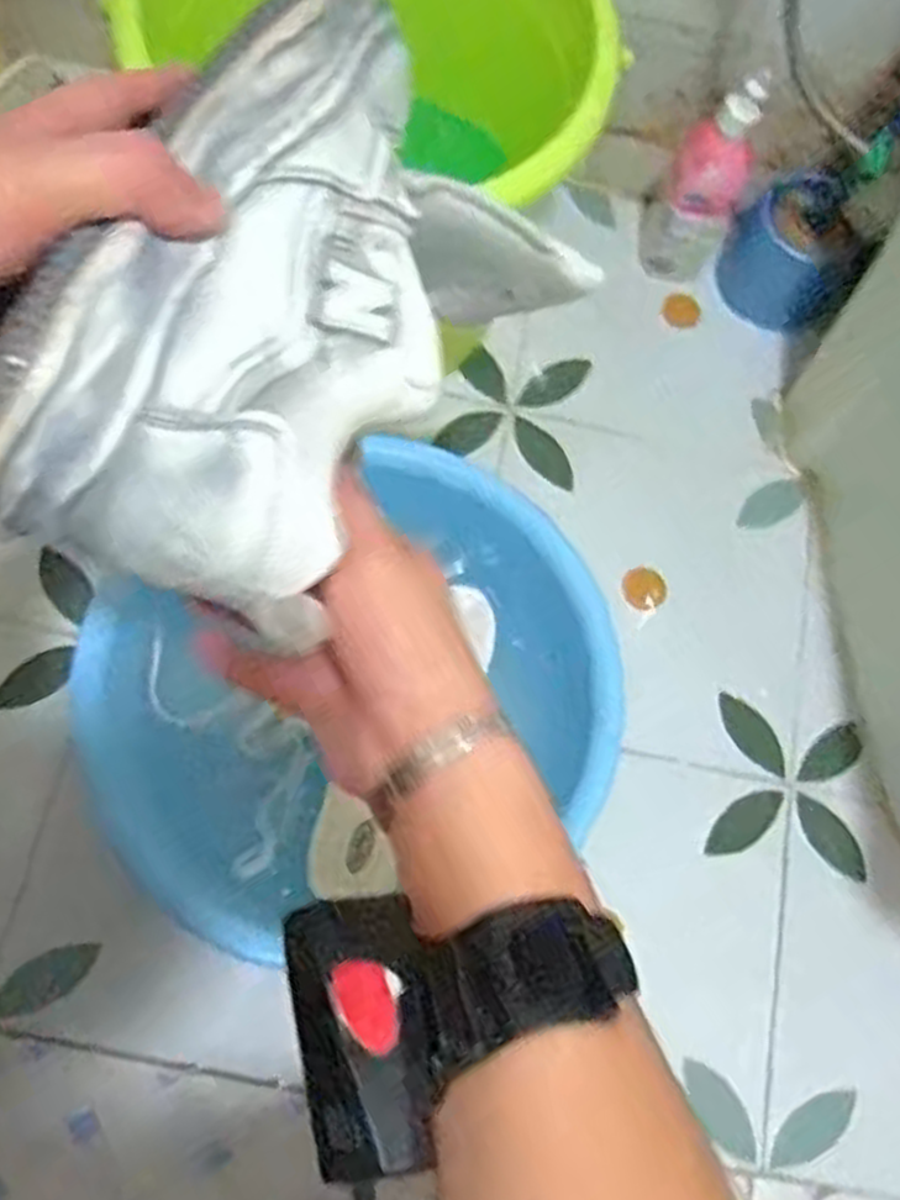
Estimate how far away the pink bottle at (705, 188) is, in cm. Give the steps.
Endpoints: (766, 70), (653, 277)
Actual span ≈ 21.6 cm
Apparent span = √((766 - 653)² + (277 - 70)²) = 236 px
Focal length ≈ 970 px
Depth = focal length · actual span / apparent span = 970 · 21.6 / 236 = 88.8 cm
